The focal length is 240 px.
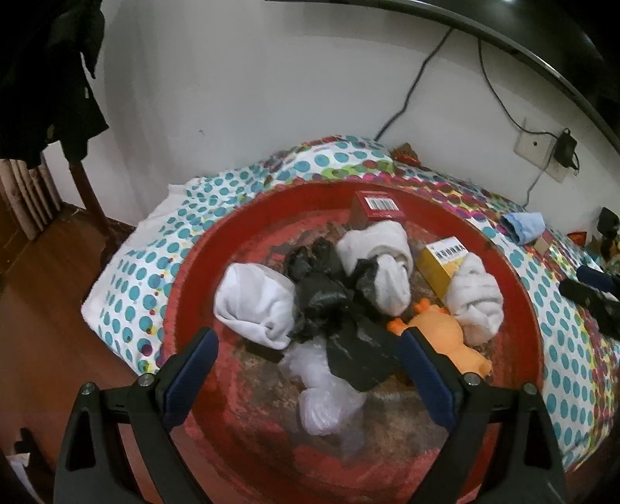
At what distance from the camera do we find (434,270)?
209 mm

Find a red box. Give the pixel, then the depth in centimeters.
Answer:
[378, 205], 22.4 centimeters

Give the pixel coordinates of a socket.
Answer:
(536, 149)

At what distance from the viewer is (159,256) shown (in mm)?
347

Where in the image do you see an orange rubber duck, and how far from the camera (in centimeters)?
(445, 333), 13.9 centimeters

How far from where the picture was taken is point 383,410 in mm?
140

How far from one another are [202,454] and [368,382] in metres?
0.093

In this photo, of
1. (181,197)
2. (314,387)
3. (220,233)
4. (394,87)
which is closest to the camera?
(314,387)

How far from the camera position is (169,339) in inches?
4.94

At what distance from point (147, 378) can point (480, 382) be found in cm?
11.6

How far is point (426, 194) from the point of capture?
0.342 meters

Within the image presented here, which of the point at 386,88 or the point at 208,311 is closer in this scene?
the point at 208,311

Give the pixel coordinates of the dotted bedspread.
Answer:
[162,255]

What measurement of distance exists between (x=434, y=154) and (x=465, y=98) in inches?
5.74

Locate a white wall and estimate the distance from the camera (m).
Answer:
(271,85), 0.403 m

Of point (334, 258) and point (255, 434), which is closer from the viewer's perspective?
point (255, 434)

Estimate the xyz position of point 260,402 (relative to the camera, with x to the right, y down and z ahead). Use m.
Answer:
(-0.033, 0.095, 0.140)

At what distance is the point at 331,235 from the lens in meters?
0.257

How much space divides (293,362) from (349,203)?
0.680 feet

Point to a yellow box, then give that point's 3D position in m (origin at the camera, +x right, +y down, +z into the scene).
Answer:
(442,259), at (0.127, -0.003, 0.202)

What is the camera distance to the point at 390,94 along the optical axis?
351 mm

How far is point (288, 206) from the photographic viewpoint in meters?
0.260

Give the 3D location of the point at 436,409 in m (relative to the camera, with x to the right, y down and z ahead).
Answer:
(0.045, 0.052, 0.064)
